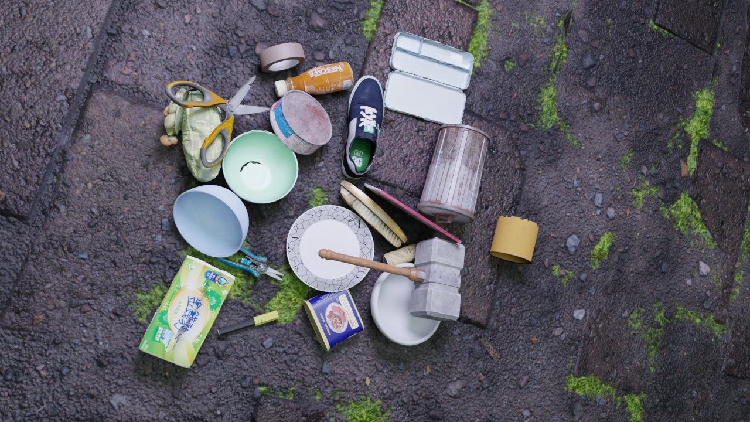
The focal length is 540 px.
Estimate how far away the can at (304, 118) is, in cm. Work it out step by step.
Opposite edges: (282, 95), (324, 144)
Real span ≈ 13.4 cm
Apparent span = √((324 - 282)² + (144 - 95)²) = 65 px
Depth = focal length · real span / apparent span = 540 · 13.4 / 65 = 111.3 cm
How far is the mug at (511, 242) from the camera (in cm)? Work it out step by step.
Opposite edges: (519, 217), (509, 261)
Real span ≈ 10.8 cm
Apparent span = √((519 - 509)² + (261 - 217)²) = 45 px
Depth = focal length · real span / apparent span = 540 · 10.8 / 45 = 129.6 cm
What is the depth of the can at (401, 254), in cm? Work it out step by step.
Opposite edges: (384, 261), (415, 250)
Real span ≈ 7.5 cm
Apparent span = √((415 - 384)² + (261 - 250)²) = 33 px
Depth = focal length · real span / apparent span = 540 · 7.5 / 33 = 122.7 cm
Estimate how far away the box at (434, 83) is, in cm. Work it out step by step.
Opposite edges: (389, 64), (470, 81)
Real span ≈ 19.5 cm
Apparent span = √((470 - 389)² + (81 - 64)²) = 83 px
Depth = focal length · real span / apparent span = 540 · 19.5 / 83 = 126.9 cm
